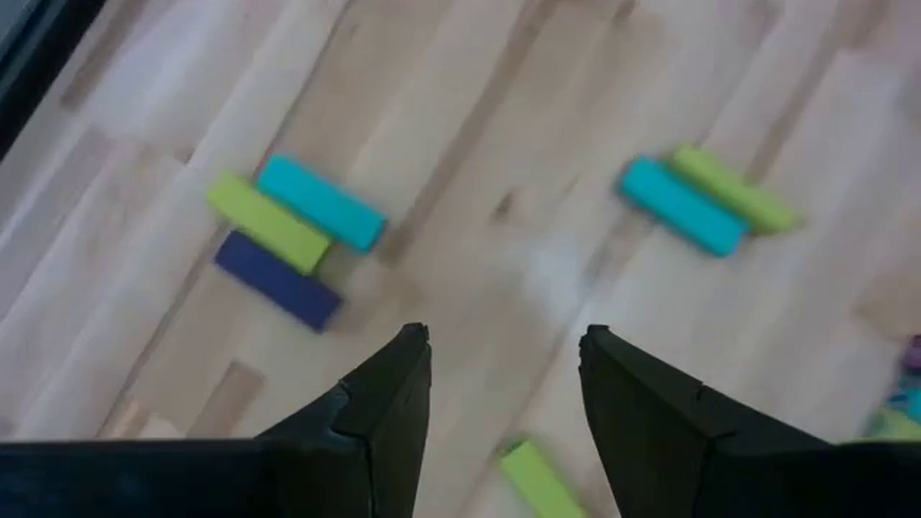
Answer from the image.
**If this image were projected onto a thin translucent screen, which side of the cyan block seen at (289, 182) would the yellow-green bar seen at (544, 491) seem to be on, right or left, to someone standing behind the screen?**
left

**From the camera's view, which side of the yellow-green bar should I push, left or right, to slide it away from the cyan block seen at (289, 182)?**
left

